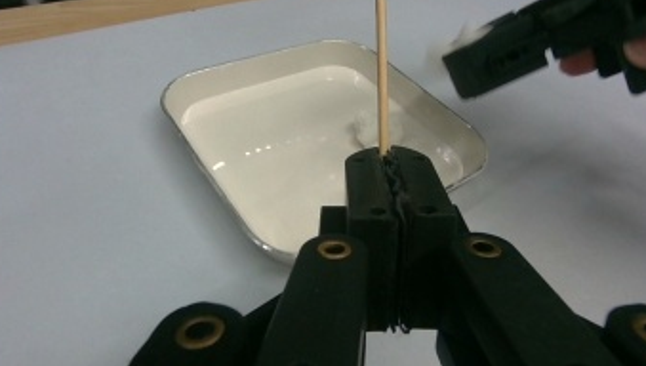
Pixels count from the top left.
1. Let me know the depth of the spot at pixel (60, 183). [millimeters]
Estimated at 215 mm.
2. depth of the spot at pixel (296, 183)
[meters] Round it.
The depth is 0.23 m.
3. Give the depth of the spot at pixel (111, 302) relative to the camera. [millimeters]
The depth is 176 mm.
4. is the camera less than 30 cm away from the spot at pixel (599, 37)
yes
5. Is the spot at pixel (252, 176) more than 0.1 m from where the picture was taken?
yes
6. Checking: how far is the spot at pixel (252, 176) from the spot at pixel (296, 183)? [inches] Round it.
It's about 1 in.
